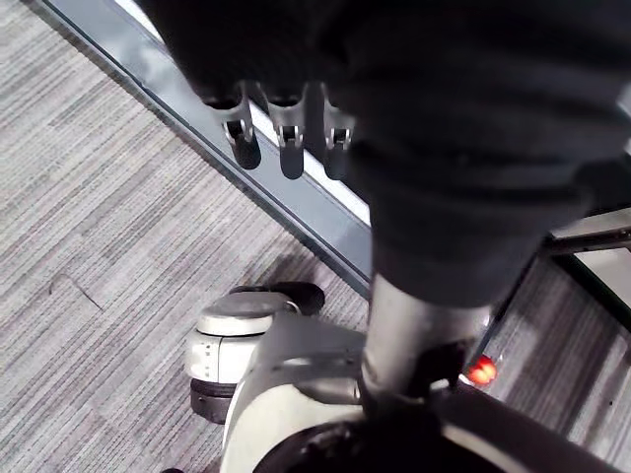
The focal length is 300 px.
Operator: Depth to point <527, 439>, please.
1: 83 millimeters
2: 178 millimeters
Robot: 1
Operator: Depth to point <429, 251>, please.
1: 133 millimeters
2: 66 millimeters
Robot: 2
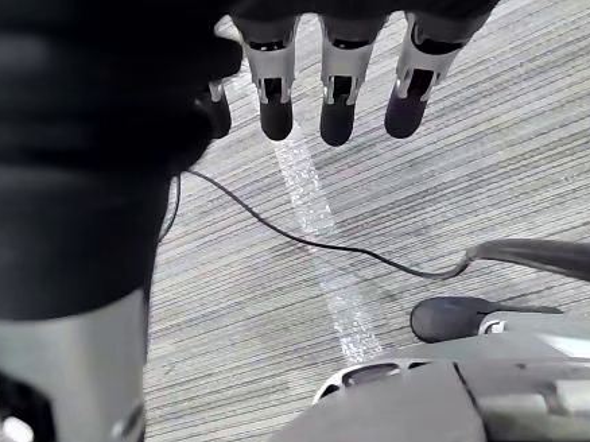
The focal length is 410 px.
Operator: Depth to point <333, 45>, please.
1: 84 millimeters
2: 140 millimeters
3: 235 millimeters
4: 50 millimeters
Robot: 2
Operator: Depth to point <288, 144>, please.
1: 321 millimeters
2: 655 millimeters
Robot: 2
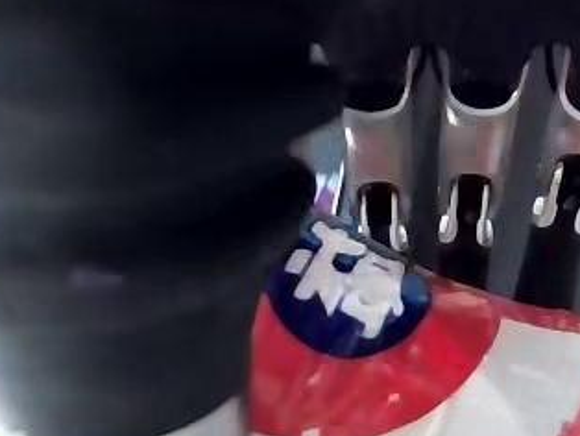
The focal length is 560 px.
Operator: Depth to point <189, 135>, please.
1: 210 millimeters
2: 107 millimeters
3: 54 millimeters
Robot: 3
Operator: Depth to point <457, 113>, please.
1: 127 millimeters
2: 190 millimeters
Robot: 1
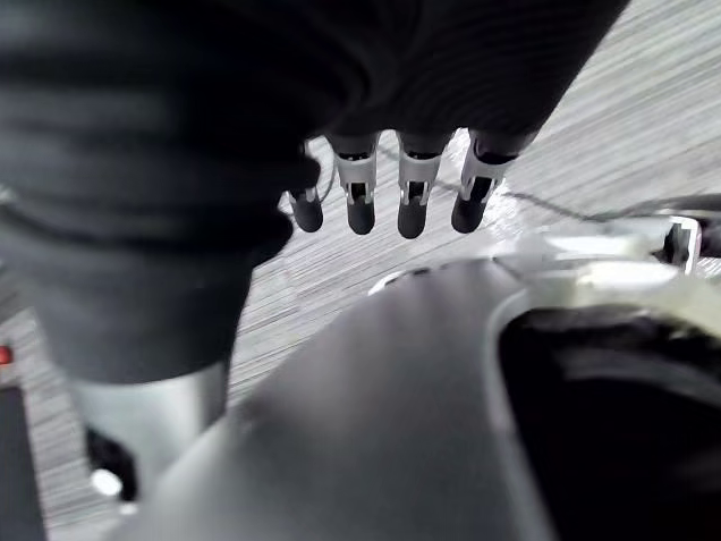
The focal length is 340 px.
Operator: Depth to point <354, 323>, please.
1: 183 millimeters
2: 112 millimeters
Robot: 2
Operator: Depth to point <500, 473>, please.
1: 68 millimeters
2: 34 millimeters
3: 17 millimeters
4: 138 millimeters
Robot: 1
